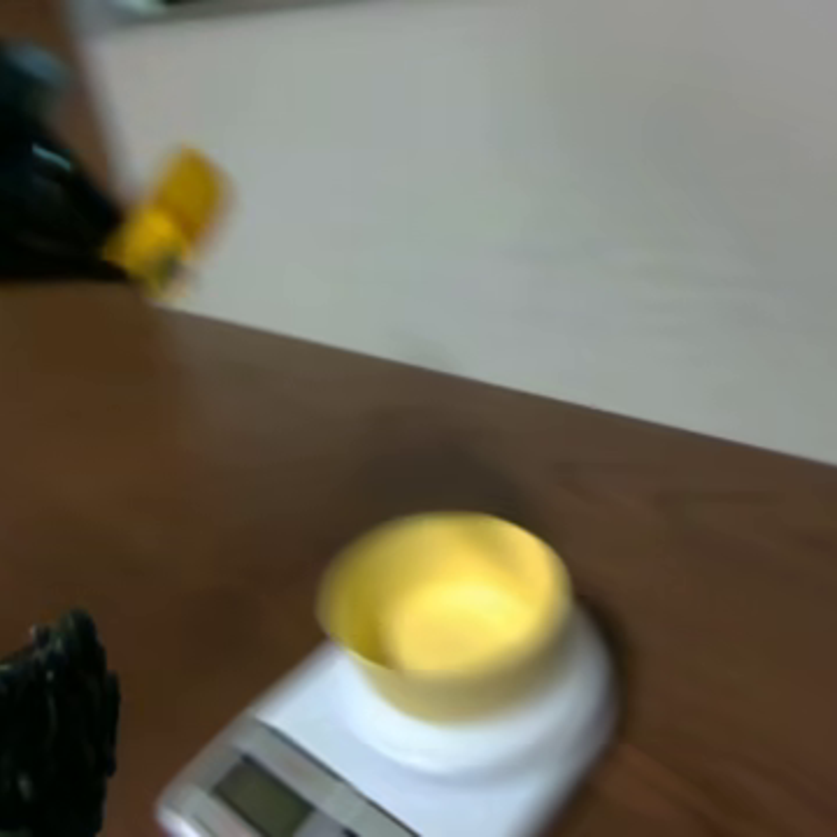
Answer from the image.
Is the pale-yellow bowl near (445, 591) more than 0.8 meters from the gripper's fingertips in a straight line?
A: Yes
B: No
B: No
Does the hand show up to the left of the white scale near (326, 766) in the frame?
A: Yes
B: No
B: No
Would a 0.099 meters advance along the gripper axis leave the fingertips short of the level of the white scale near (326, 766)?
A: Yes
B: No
A: Yes
